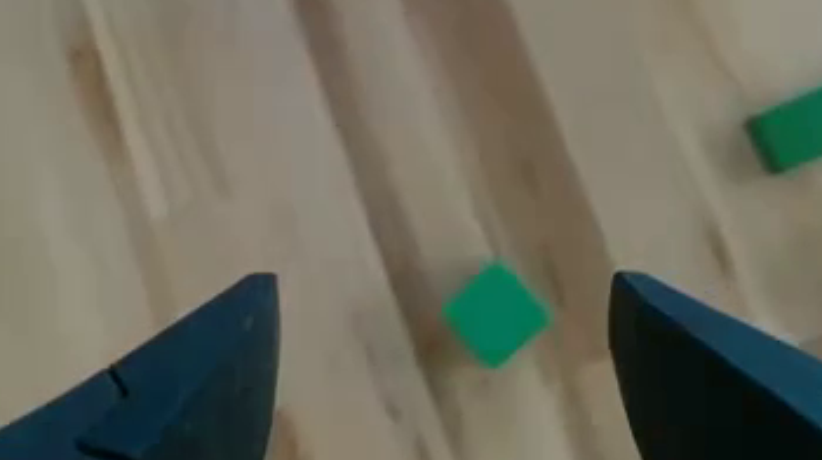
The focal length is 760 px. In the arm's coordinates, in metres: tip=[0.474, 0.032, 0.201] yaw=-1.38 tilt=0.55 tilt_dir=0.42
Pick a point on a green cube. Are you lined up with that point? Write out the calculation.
Green cube: pixel (494, 310)
Where the gripper would land: (477, 307)
Error right in the picture: about 0.007 m
Error up in the picture: about -0.002 m
Picture right, in the arm's axes = (cos(yaw), sin(yaw)) = (cos(-1.38), sin(-1.38)) = (0.190, -0.982)
Picture up, in the arm's axes = (-sin(yaw), cos(yaw)) = (0.982, 0.190)
Move = error right * picture right + error up * picture up = 0.007 * (0.190, -0.982) + (-0.002) * (0.982, 0.190) = (-0.001, -0.007) m
Target = tip + move = (0.474, 0.032) + (-0.001, -0.007) = (0.473, 0.025) m
Distance to move = sqrt((-0.001)^2 + (-0.007)^2) = 0.007 m
Lined up (within 0.02 m)? 0.007 < 0.02, so yes
